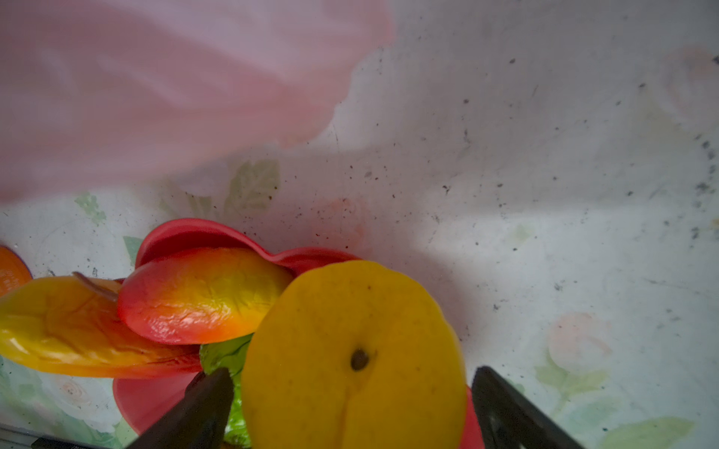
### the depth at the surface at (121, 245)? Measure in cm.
Approx. 20.3 cm.

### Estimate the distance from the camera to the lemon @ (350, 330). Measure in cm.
Approx. 7.5 cm.

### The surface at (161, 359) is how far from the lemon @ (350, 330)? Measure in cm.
Approx. 13.4 cm.

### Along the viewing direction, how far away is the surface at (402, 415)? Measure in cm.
Approx. 6.5 cm.

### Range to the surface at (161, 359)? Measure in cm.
Approx. 14.3 cm.

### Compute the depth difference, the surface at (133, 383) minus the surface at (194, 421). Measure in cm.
Approx. 12.1 cm.

